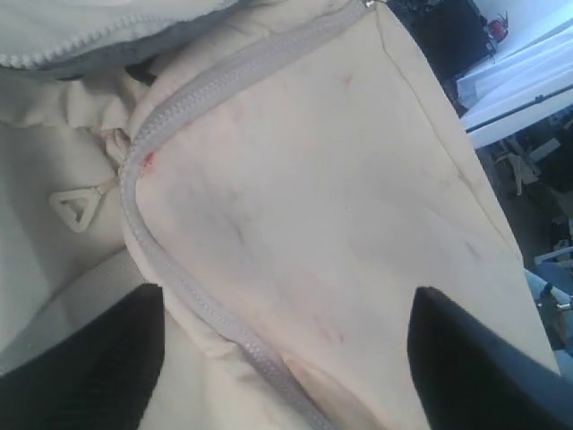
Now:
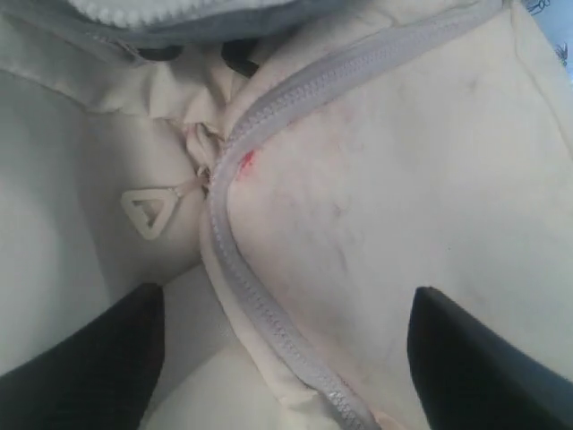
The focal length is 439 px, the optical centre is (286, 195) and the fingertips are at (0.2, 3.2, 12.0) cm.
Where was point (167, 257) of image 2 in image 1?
[97, 245]
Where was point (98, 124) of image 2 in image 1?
[23, 138]
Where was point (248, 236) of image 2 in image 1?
[156, 222]
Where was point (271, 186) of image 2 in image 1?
[172, 180]
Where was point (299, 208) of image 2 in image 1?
[198, 195]
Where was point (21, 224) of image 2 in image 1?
out of view
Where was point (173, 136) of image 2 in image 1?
[93, 142]
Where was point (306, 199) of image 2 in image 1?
[204, 187]
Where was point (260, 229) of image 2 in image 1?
[166, 216]
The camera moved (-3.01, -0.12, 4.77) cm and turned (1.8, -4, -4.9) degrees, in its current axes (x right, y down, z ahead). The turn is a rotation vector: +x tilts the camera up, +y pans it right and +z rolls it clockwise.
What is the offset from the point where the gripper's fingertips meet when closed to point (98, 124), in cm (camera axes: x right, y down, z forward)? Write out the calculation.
Match in image 1: (23, 138)
Lens distortion: small, but there's too little parallax to triangulate reliably
Estimated depth: about 17.9 cm
Right of the camera = (x - centre x) * depth / focal length = (98 - 286) * 17.9 / 439 = -7.7 cm
Down from the camera = (y - centre y) * depth / focal length = (124 - 195) * 17.9 / 439 = -2.9 cm
From the fingertips = (right, down, depth) - fingertips = (-7.7, -2.9, 17.9) - (0.2, 3.2, 12.0) = (-7.9, -6.1, 5.9) cm
If I closed now, would that point be between the fingertips? no
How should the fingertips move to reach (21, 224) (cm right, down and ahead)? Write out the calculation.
Match in image 1: out of view, so can't triangulate
Estimated depth: about 13.5 cm
Right of the camera = (x - centre x) * depth / focal length = (21 - 286) * 13.5 / 439 = -8.1 cm
Down from the camera = (y - centre y) * depth / focal length = (224 - 195) * 13.5 / 439 = 0.9 cm
From the fingertips = (right, down, depth) - fingertips = (-8.1, 0.9, 13.5) - (0.2, 3.2, 12.0) = (-8.3, -2.3, 1.5) cm
If I closed now, would that point be between the fingertips? no
